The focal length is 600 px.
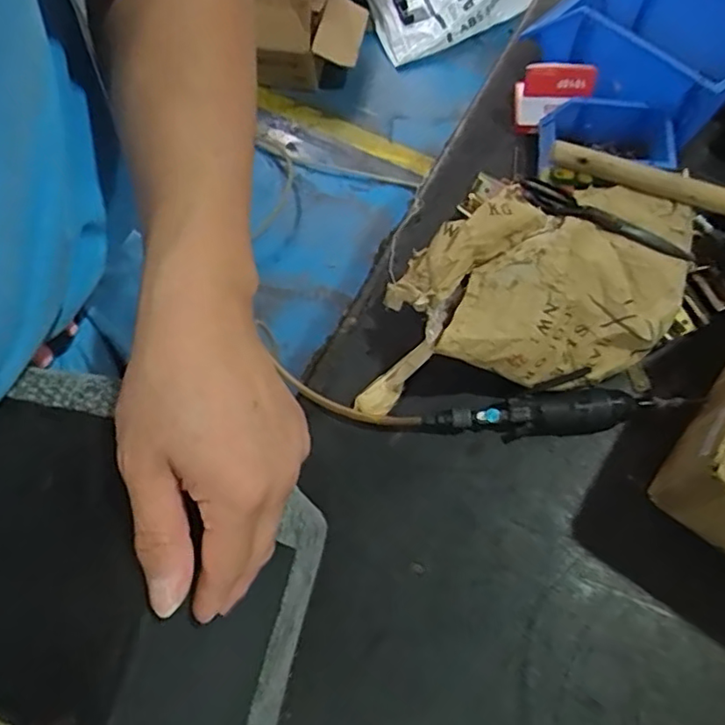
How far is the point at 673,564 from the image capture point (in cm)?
66.6

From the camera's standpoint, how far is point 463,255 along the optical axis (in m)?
0.656

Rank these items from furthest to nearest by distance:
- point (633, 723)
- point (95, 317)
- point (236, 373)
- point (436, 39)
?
point (436, 39) > point (633, 723) > point (95, 317) > point (236, 373)

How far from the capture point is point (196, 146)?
27.7 centimetres

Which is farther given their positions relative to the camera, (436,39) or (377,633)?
(436,39)

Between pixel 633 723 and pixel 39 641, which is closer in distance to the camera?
pixel 39 641

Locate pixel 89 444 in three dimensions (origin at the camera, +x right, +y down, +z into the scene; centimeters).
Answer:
(-12.9, 3.9, 29.1)

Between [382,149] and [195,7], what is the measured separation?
1.104 meters

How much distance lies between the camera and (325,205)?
1347 mm

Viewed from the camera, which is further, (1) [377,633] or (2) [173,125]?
(1) [377,633]

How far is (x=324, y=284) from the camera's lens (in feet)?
4.194

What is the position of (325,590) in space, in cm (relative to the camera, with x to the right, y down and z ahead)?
(-4.2, 26.0, 68.8)

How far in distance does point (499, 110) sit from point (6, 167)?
0.755 m

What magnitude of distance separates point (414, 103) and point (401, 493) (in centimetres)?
95.6

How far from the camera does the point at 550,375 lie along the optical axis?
72.6 cm

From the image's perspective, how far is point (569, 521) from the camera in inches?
27.68

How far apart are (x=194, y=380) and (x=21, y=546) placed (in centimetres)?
11.9

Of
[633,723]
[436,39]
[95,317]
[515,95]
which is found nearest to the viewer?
[95,317]

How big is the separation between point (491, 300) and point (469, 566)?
0.307 meters

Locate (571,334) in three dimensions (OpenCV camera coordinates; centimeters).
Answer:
(24.8, -3.3, 71.0)

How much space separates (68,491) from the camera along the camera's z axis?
0.938 feet

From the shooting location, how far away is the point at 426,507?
72.1cm

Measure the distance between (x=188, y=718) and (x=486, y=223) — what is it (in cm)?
54.2
